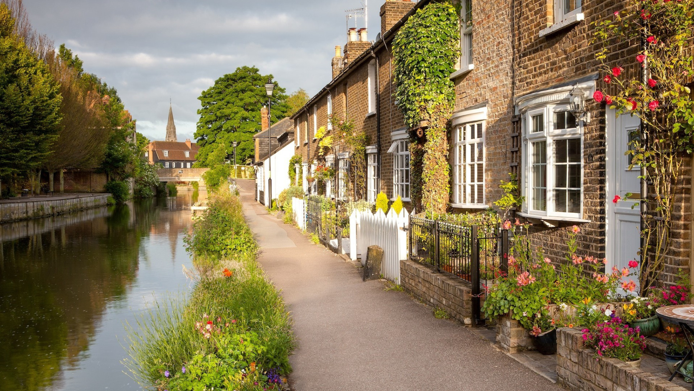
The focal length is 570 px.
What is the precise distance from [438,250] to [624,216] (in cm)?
292

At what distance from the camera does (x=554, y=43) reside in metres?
9.22

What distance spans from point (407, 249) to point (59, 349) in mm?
6413

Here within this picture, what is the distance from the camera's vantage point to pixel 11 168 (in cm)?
3138

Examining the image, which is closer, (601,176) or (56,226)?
(601,176)

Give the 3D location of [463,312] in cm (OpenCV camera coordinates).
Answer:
(165, 165, 803)

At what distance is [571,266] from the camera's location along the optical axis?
681 centimetres

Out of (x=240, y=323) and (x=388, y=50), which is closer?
(x=240, y=323)

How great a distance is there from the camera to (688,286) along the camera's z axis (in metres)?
6.09

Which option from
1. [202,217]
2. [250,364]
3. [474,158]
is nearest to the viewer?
[250,364]

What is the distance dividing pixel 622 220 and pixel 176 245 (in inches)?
729

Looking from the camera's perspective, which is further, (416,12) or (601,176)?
(416,12)

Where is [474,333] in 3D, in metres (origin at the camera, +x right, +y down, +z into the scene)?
(1.72, 1.85, 7.61)

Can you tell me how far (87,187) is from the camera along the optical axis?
187 ft

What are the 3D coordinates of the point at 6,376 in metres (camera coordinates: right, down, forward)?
(-5.00, 2.66, 8.36)

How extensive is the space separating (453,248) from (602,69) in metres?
3.44

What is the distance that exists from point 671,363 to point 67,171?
2352 inches

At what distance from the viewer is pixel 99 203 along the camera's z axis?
48.4 metres

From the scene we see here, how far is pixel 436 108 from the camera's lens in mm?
13161

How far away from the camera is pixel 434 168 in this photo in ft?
42.8

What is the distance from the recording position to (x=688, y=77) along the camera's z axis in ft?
20.3

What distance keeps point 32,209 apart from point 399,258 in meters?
30.6

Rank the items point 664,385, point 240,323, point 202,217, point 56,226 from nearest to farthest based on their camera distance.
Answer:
point 664,385, point 240,323, point 202,217, point 56,226
